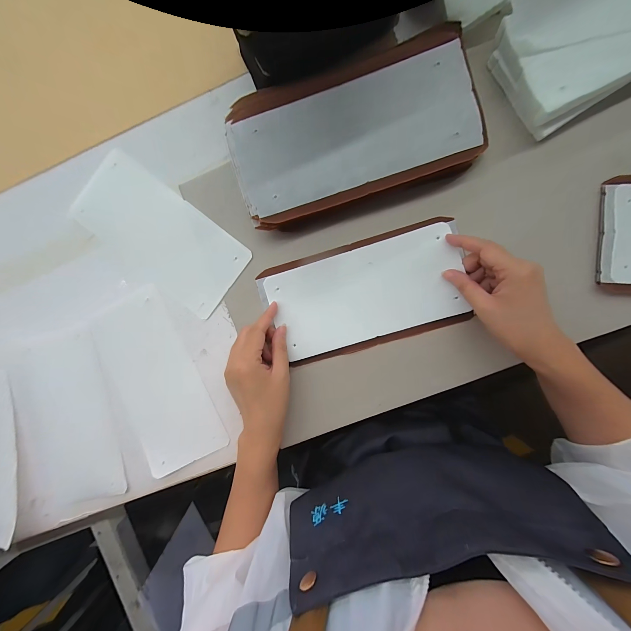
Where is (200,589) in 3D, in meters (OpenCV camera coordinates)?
(-0.116, 0.277, 0.275)

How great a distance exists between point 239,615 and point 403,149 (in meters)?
0.444

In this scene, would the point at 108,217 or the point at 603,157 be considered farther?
the point at 108,217

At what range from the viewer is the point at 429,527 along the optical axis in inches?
8.08

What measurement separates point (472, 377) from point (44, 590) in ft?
3.176

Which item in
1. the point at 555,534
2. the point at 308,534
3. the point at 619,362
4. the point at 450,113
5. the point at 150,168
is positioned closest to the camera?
the point at 555,534

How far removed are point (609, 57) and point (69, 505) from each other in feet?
2.698

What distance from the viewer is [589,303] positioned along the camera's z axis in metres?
0.314

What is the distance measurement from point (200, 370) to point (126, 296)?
0.451 feet

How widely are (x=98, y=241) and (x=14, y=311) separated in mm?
167

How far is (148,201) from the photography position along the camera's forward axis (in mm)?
357

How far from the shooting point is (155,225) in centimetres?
35.9

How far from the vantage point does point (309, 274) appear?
348 mm

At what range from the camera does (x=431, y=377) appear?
0.344 m

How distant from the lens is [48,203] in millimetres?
363

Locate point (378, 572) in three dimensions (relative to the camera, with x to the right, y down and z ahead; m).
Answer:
(0.045, 0.185, 0.196)

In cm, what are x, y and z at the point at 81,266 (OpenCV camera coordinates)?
(-31.4, -6.6, 36.6)

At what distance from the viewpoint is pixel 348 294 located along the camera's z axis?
1.151 feet

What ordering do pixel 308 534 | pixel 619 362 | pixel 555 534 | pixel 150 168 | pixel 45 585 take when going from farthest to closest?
pixel 45 585 → pixel 619 362 → pixel 150 168 → pixel 308 534 → pixel 555 534

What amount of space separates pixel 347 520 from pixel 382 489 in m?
0.041

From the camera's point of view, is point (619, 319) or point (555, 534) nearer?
point (555, 534)

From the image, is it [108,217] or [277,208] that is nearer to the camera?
[277,208]

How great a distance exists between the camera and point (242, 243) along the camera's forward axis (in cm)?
34.6
